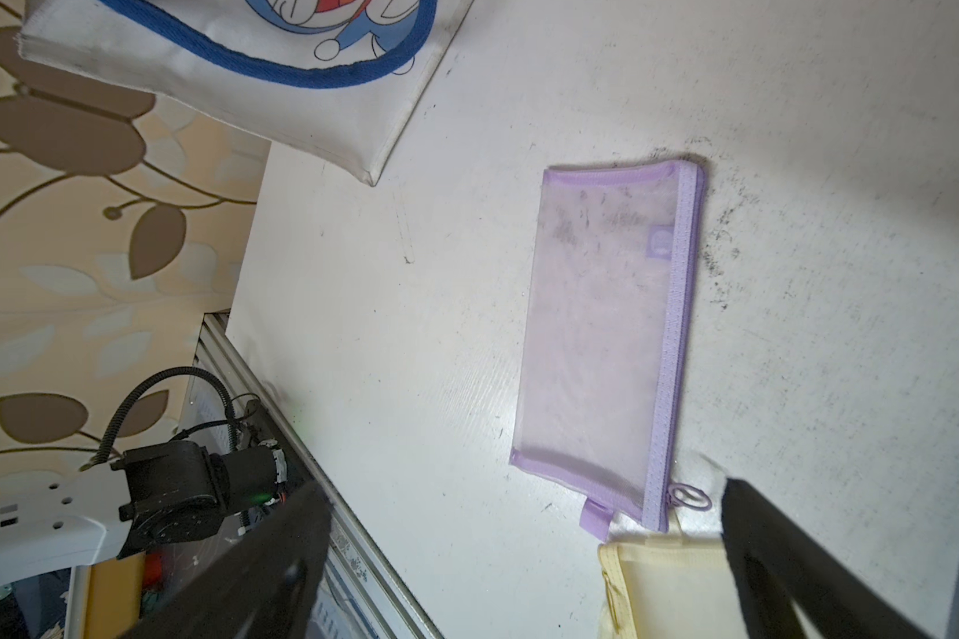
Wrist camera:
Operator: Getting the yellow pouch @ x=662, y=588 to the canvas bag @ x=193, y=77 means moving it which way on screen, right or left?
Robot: Left
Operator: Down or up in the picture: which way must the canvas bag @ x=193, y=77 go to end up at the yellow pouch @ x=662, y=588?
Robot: Down
